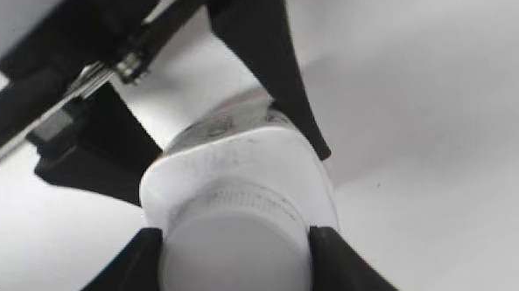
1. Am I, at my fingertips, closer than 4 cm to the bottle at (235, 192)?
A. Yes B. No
A
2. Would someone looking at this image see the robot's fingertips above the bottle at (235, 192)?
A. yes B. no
B
